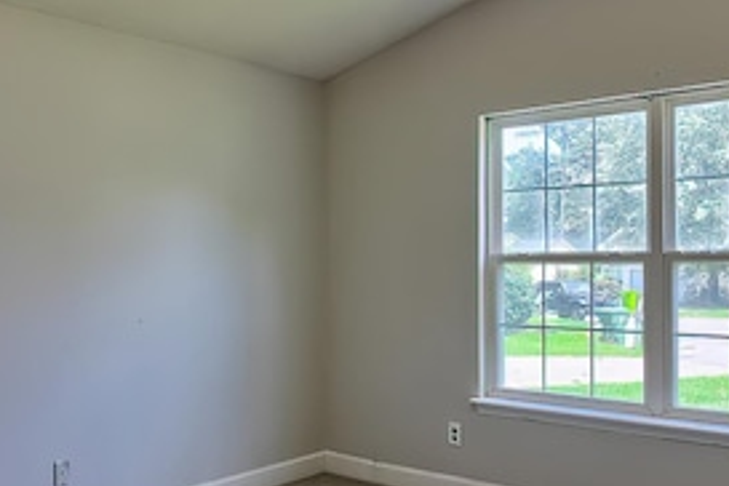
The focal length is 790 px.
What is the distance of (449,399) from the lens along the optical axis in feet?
13.5

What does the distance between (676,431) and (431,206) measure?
1651mm

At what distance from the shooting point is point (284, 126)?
4487 millimetres

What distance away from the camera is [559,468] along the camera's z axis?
373cm

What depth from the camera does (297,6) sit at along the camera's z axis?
12.3 feet

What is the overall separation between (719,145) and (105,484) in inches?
122

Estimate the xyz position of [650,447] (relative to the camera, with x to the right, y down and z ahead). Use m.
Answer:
(1.26, 0.92, 3.48)

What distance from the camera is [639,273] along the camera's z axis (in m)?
3.66

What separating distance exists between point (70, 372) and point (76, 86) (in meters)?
1.25

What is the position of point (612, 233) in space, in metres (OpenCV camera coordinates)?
(1.16, -0.03, 3.76)

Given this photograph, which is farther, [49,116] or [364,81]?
[364,81]

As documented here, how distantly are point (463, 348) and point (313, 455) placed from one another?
118cm

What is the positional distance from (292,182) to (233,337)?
0.97 m

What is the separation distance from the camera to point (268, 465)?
4.28m

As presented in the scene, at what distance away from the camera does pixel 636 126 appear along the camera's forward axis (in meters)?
3.72

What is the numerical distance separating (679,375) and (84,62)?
2980mm

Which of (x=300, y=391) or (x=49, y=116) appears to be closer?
(x=49, y=116)

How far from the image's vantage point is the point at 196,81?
13.1ft

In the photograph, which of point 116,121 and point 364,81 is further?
point 364,81

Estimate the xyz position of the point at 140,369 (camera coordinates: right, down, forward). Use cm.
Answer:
(-107, 61, 366)

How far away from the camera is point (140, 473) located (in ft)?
11.9
